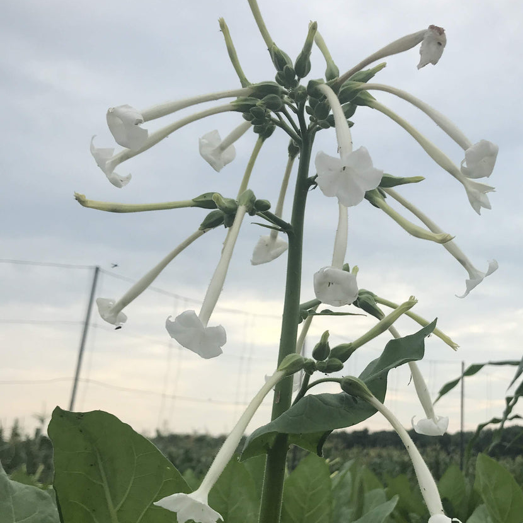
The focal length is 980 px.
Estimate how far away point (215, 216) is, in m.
0.481
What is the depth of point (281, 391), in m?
0.449
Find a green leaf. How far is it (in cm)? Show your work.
Position in the image: (339, 404)
Endpoints: (242, 459), (435, 324)
Apparent size = sqrt((435 - 242)^2 + (459 - 324)^2) = 236 px
Real size ≈ 10.2 cm
Depth = focal length * real size / apparent size = 980 * 10.2 / 236 = 42.4 cm
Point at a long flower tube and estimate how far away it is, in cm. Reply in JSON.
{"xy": [423, 475], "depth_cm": 47.3}
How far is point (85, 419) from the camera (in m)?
0.407
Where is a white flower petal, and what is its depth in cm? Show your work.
Position in the image: (189, 508)
Endpoints: (154, 501), (222, 519)
Apparent size = sqrt((222 - 154)^2 + (519 - 501)^2) = 70 px
Real size ≈ 2.9 cm
Depth = focal length * real size / apparent size = 980 * 2.9 / 70 = 40.6 cm
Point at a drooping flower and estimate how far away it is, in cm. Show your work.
Position in the image: (347, 176)
Endpoints: (317, 174), (382, 177)
Apparent size = sqrt((382 - 317)^2 + (177 - 174)^2) = 65 px
Real size ≈ 2.9 cm
Depth = focal length * real size / apparent size = 980 * 2.9 / 65 = 43.7 cm
